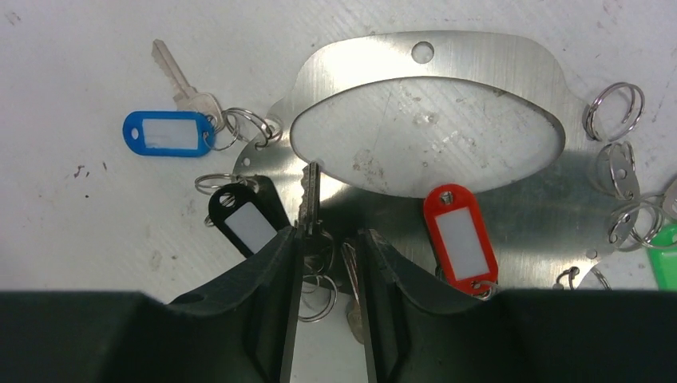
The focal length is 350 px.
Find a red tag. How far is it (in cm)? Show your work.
Pixel: (461, 245)
Endpoints: (433, 248), (485, 232)
Size in the image = √((485 − 433)² + (248 − 232)²) = 54 px
True size ≈ 2.3 cm
Distance = focal length × true size ÷ size in the image = 350 × 2.3 ÷ 54 = 14.9 cm
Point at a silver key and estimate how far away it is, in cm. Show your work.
Pixel: (191, 100)
Endpoints: (151, 55), (220, 129)
Size in the image = √((220 − 151)² + (129 − 55)²) = 101 px
True size ≈ 5.0 cm
Distance = focal length × true size ÷ size in the image = 350 × 5.0 ÷ 101 = 17.3 cm
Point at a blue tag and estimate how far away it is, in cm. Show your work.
Pixel: (160, 133)
Endpoints: (168, 111), (168, 155)
Size in the image = 155 − 111 = 44 px
True size ≈ 2.2 cm
Distance = focal length × true size ÷ size in the image = 350 × 2.2 ÷ 44 = 17.5 cm
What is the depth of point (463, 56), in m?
0.15
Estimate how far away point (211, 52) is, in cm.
16.2
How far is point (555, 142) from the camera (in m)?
0.14
